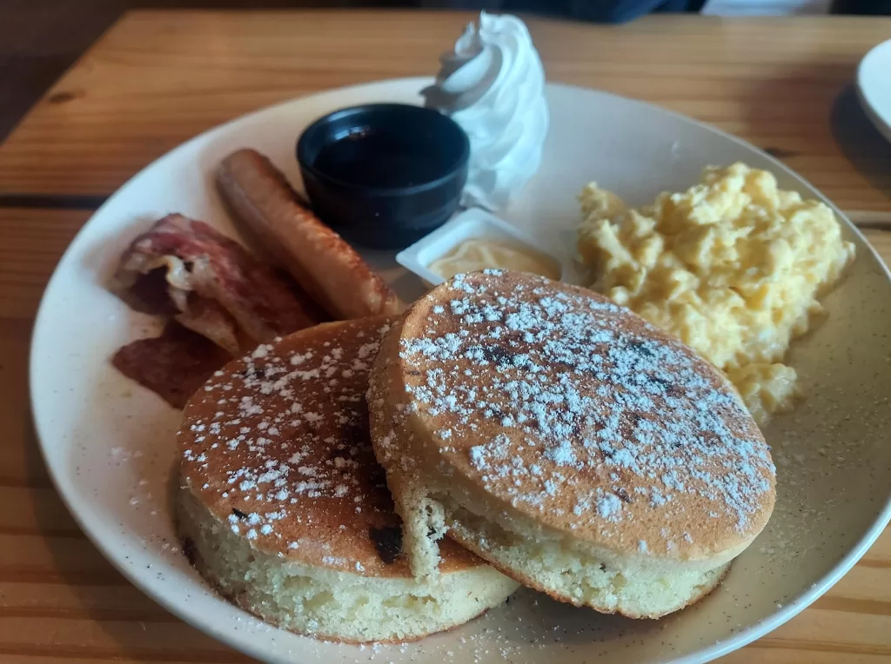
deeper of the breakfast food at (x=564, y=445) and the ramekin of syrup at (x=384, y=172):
the ramekin of syrup
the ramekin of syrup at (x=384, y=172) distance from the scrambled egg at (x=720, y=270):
11.9 centimeters
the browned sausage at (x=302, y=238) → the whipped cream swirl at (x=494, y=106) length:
9.1 centimeters
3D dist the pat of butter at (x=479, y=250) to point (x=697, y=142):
10.2 centimeters
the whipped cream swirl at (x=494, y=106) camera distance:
36.7 centimeters
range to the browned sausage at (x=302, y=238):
32.8 centimeters
